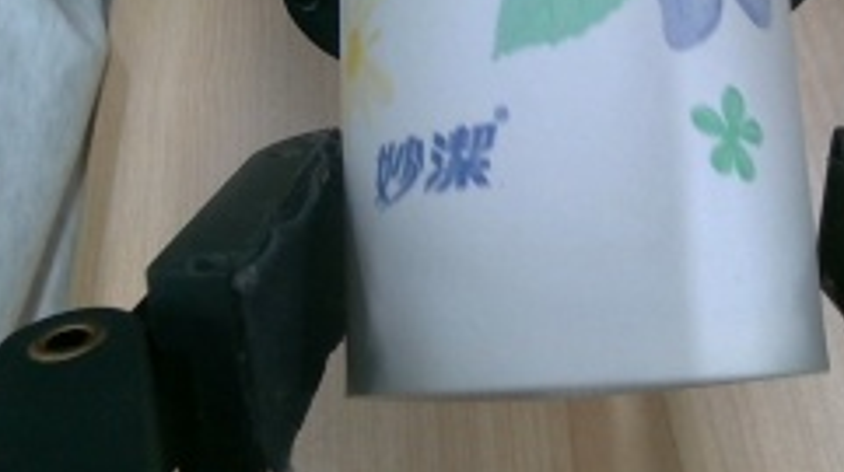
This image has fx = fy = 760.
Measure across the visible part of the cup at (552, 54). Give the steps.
True size ≈ 4.7 cm
Edges: (341, 60), (789, 49)
Size in pixels = √((789 − 341)² + (60 − 49)²) = 448 px
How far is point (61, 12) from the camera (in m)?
0.212
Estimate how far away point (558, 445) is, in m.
0.157
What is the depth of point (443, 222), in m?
0.072
